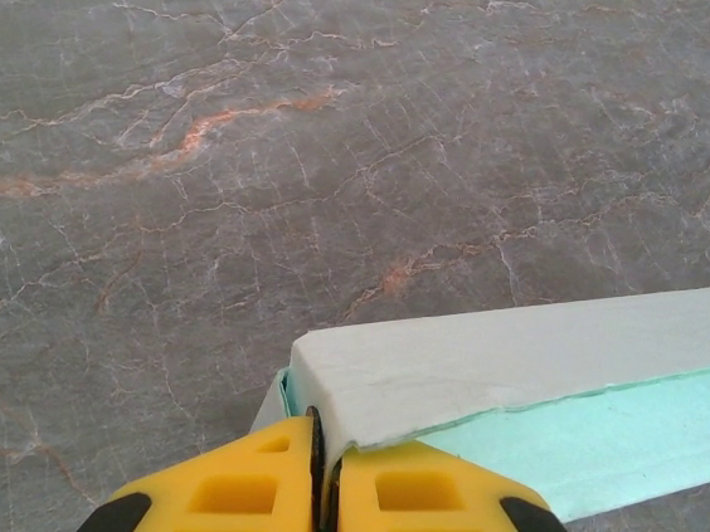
Prompt: Figure out the distance from the fingertips to the box at pixel (512, 367). I need it in centimetres. Reply in plain English.
Response: It measures 4.1 centimeters.

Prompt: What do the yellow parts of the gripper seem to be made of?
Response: Plastic

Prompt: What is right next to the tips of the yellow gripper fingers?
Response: The corner of the box-like object

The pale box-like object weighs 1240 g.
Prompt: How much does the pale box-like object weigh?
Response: 1240 g

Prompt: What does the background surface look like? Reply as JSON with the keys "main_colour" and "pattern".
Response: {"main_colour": "grey-brown", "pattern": "marble-like veins"}

